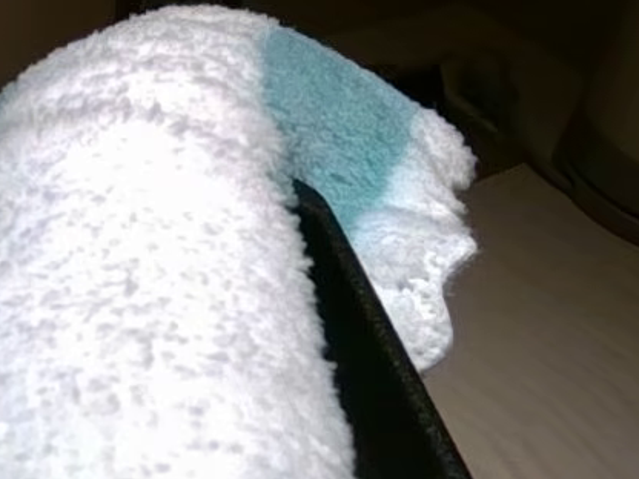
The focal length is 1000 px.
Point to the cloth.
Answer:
(100, 378)

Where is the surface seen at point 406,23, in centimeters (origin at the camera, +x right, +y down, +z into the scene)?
(6.4, -17.1, 81.2)

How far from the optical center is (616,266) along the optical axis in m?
0.620

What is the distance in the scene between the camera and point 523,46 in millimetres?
819

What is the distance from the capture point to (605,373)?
546 millimetres

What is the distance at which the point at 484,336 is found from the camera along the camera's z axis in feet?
1.785

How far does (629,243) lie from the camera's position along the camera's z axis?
642 millimetres

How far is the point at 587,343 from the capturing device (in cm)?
56.0

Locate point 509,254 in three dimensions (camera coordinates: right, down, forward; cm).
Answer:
(10.5, 0.8, 60.6)

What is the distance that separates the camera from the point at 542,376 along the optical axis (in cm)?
53.3

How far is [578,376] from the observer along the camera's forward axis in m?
0.539
